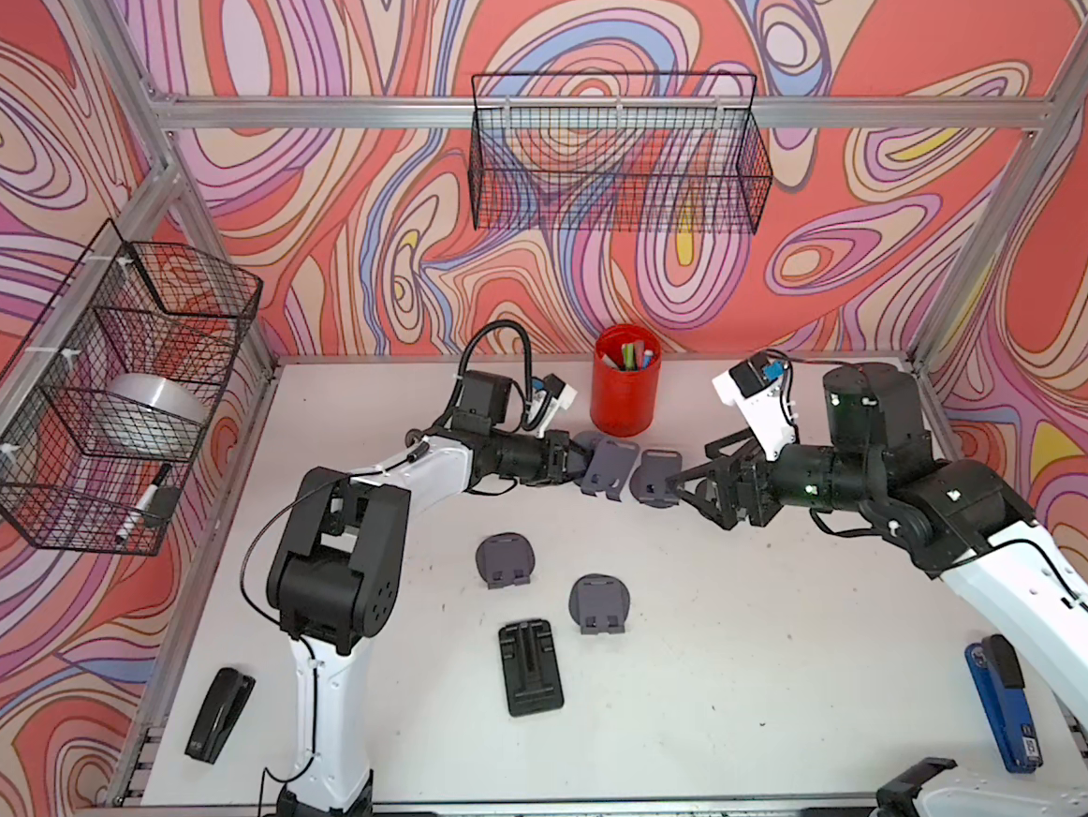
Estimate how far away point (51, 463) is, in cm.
71.1
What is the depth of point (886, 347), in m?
1.272
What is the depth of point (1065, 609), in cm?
44.9
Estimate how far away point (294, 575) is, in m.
0.562
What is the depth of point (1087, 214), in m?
0.853
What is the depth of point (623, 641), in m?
0.903
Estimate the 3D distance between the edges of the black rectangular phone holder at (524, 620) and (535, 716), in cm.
11.5
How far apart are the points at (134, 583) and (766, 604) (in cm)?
83.6
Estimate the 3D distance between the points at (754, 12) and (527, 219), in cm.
41.2
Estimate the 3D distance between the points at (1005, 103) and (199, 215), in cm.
113.4
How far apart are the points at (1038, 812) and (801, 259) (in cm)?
81.6
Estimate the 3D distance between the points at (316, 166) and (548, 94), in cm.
34.7
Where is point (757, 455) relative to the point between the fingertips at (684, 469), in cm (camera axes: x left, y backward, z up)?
-5.0, 9.0, 1.8
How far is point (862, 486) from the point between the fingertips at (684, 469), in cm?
18.4
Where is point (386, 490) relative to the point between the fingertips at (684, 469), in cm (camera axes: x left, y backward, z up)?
27.4, 12.7, -0.9
